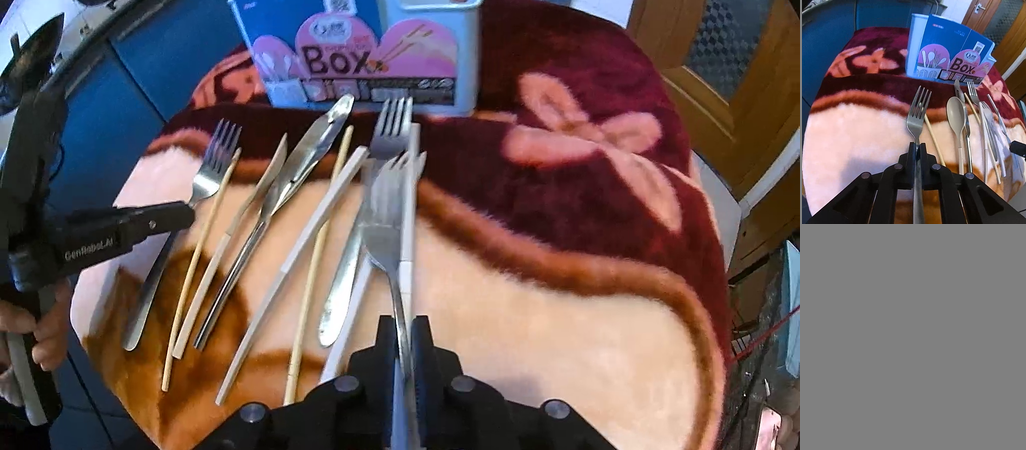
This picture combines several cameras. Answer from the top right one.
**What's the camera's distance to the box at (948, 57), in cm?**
It's 15.0 cm away.

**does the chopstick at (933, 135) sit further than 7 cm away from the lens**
Yes

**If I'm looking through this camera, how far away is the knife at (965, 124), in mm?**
Roughly 150 mm from the viewpoint.

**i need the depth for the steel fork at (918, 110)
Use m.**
The steel fork at (918, 110) sits about 0.149 m away.

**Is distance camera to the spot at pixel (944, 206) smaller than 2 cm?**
No

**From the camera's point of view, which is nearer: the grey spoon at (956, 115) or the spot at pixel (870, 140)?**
It looks like the spot at pixel (870, 140) is nearer.

